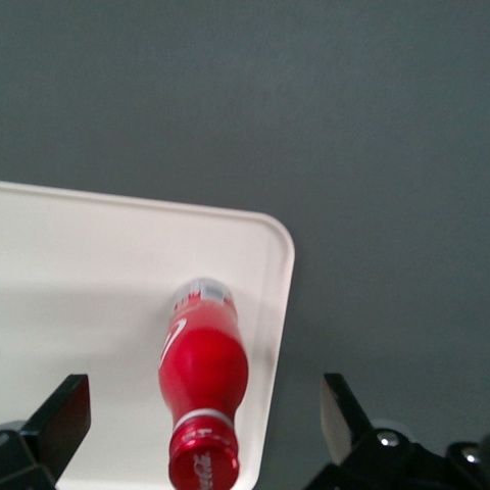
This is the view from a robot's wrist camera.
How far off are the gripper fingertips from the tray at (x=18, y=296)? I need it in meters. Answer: About 0.204 m from the tray at (x=18, y=296).
